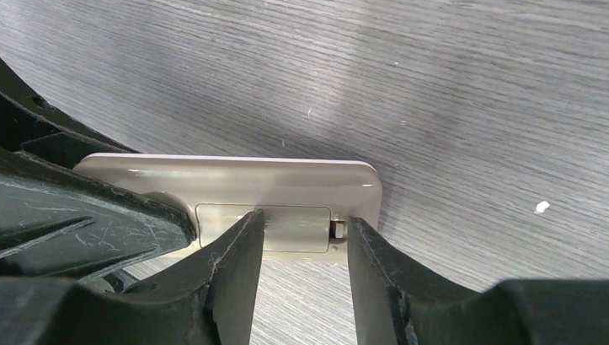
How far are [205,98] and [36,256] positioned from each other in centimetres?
10.4

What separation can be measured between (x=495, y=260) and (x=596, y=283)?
0.430 feet

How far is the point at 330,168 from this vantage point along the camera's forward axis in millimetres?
149

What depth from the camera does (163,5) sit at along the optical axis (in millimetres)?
186

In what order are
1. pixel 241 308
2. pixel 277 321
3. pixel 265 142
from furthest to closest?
pixel 277 321, pixel 265 142, pixel 241 308

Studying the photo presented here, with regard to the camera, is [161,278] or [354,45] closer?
[161,278]

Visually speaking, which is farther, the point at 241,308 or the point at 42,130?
the point at 42,130

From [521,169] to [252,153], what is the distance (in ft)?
0.410

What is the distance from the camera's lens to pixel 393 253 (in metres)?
0.100

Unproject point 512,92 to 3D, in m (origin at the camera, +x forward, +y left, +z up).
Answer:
(0.126, -0.073, 0.028)

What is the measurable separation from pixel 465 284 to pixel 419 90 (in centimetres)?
9.0

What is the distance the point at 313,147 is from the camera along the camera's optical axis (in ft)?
0.572

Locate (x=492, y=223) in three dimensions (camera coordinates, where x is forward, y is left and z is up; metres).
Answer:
(0.146, -0.077, -0.021)

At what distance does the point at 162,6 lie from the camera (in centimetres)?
18.7

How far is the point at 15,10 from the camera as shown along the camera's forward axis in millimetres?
249

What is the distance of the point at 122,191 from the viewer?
0.468ft

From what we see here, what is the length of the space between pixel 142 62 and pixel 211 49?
0.053 m

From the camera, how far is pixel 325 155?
17.3 centimetres

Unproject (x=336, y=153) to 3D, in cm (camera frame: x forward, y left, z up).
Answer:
(16.9, -1.5, 0.8)

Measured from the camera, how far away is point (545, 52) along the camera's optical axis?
0.385 feet

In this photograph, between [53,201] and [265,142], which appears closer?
[53,201]

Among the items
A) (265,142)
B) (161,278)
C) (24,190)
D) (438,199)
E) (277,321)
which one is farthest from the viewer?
(277,321)

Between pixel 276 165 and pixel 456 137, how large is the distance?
0.072m
